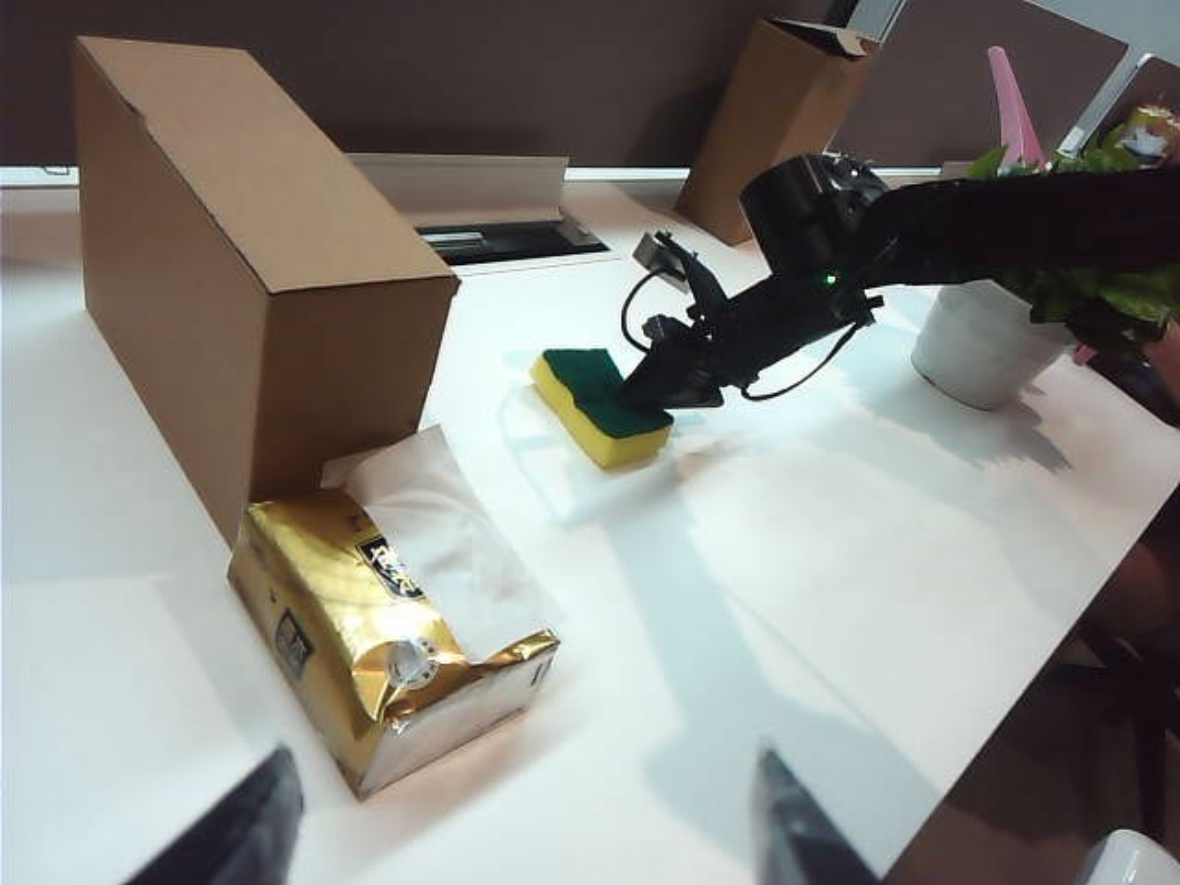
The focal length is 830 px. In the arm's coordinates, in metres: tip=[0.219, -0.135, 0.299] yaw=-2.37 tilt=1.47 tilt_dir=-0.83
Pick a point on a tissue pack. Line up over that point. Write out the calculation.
Tissue pack: at (389, 633)
Where the gripper would land: below the picture
Offset right in the picture ~ -0.029 m
Offset up in the picture ~ 0.195 m
Picture right, in the arm's axes = (cos(yaw), sin(yaw)) = (cos(-2.37), sin(-2.37)) = (-0.717, -0.697)
Picture up, in the arm's axes = (-sin(yaw), cos(yaw)) = (0.697, -0.717)
Move = offset right * picture right + offset up * picture up = -0.029 * (-0.717, -0.697) + 0.195 * (0.697, -0.717) = (0.157, -0.120) m
New position = tip + move = (0.219, -0.135) + (0.157, -0.120) = (0.376, -0.255) m
Length of the move = sqrt(0.157**2 + (-0.120)**2) = 0.198 m
Lined up already (within 0.02 m)? 0.198 >= 0.02, so no
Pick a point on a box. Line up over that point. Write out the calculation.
Box: at (242, 277)
Where the gripper would land: below the picture
Offset right in the picture ~ -0.122 m
Offset up in the picture ~ 0.268 m
Picture right, in the arm's axes = (cos(yaw), sin(yaw)) = (cos(-2.37), sin(-2.37)) = (-0.717, -0.697)
Picture up, in the arm's axes = (-sin(yaw), cos(yaw)) = (0.697, -0.717)
Move = offset right * picture right + offset up * picture up = -0.122 * (-0.717, -0.697) + 0.268 * (0.697, -0.717) = (0.274, -0.107) m
New position = tip + move = (0.219, -0.135) + (0.274, -0.107) = (0.493, -0.242) m
Length of the move = sqrt(0.274**2 + (-0.107)**2) = 0.294 m
Lined up already (within 0.02 m)? 0.294 >= 0.02, so no
